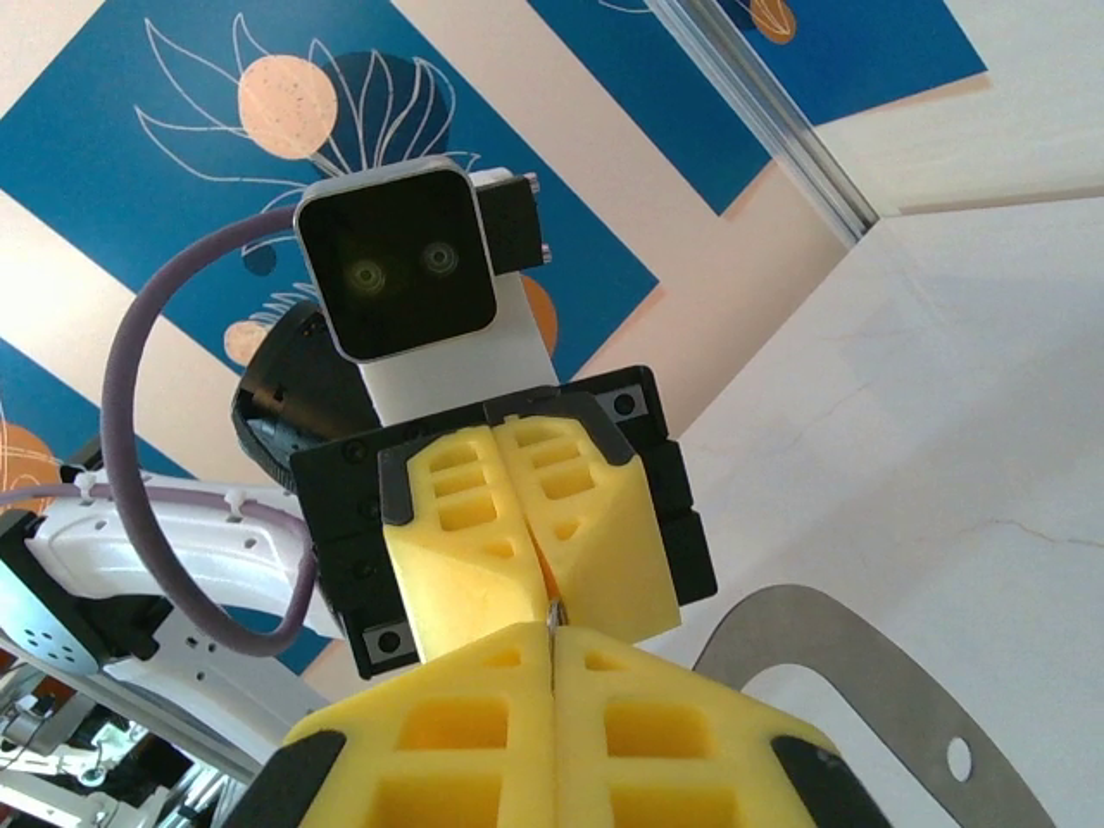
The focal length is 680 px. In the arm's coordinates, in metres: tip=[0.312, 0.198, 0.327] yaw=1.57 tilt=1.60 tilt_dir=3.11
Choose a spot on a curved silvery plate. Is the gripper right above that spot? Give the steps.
Curved silvery plate: at (863, 690)
Spot straight below the gripper: below the image
Offset right in the image ≈ -0.040 m
Offset up in the image ≈ 0.235 m
Image right, in the arm's axes = (cos(yaw), sin(yaw)) = (cos(1.57), sin(1.57)) = (0.001, 1.000)
Image up, in the arm's axes = (-sin(yaw), cos(yaw)) = (-1.000, 0.001)
Move = offset right · image right + offset up · image up = -0.040 · (0.001, 1.000) + 0.235 · (-1.000, 0.001) = (-0.235, -0.040) m
Target = tip + move = (0.312, 0.198) + (-0.235, -0.040) = (0.077, 0.158) m
Length of the move = √((-0.235)² + (-0.040)²) = 0.238 m
Lined up (within 0.02 m)? 0.238 ≥ 0.02, so no
